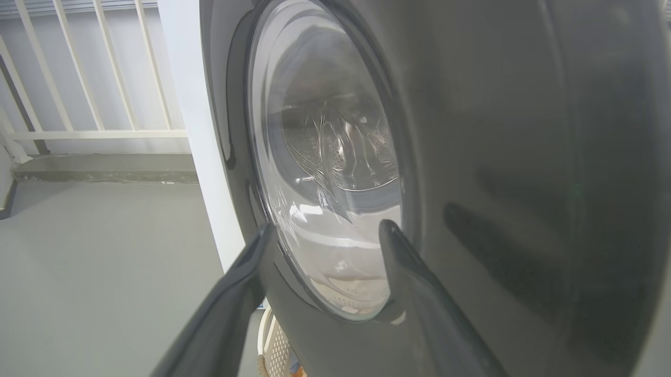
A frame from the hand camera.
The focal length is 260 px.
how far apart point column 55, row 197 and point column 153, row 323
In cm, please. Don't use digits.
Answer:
ninety-eight centimetres
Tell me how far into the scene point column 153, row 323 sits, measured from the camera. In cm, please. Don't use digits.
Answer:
sixty centimetres
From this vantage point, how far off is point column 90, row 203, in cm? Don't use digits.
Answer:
one hundred six centimetres
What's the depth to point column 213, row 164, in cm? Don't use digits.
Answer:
forty-four centimetres
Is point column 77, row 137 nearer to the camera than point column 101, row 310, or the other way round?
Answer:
point column 101, row 310
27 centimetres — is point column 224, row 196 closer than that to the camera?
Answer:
nope
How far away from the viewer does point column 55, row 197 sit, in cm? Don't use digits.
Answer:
one hundred ten centimetres
